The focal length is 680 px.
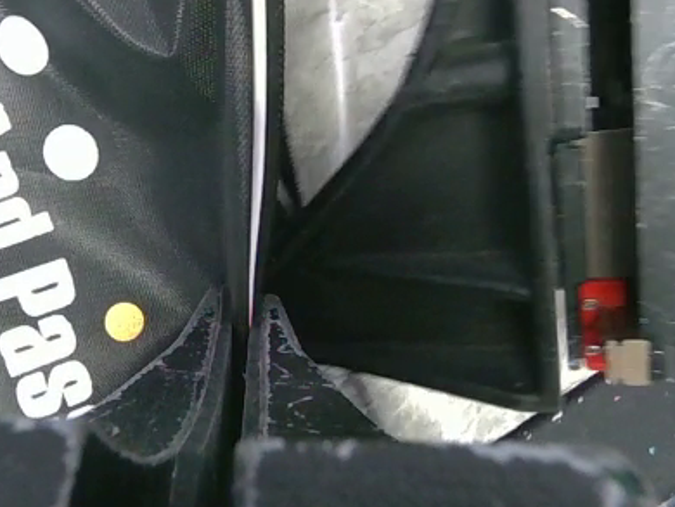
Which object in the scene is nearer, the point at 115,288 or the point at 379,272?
the point at 379,272

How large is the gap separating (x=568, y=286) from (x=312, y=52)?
118 mm

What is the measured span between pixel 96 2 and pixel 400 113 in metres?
0.10

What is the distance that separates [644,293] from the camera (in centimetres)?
11.7

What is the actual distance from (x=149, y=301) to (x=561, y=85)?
0.13 m

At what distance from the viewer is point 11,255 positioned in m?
0.18

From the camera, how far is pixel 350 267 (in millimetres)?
145

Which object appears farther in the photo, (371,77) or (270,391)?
(371,77)

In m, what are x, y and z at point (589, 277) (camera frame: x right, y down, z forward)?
(0.046, 0.004, 0.128)

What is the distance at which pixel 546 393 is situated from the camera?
5.11 inches

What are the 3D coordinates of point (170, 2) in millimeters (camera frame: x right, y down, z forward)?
(-47, -70, 183)

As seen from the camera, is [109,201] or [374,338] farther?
[109,201]

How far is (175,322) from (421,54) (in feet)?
0.37

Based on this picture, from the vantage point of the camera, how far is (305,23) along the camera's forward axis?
209 millimetres

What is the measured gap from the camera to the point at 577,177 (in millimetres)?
119

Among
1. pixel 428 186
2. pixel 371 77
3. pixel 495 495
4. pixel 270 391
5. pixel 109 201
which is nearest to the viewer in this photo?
pixel 495 495

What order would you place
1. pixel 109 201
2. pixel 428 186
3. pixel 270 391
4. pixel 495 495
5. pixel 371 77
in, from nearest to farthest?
pixel 495 495 → pixel 270 391 → pixel 428 186 → pixel 109 201 → pixel 371 77

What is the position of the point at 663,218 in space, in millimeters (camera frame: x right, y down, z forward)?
(52, -6, 112)

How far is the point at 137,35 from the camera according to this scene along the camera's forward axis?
0.18 metres

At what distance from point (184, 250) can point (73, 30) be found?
0.07m

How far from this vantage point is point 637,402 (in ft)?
0.88

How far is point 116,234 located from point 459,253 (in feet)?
0.33

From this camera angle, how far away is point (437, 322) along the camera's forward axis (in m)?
0.14
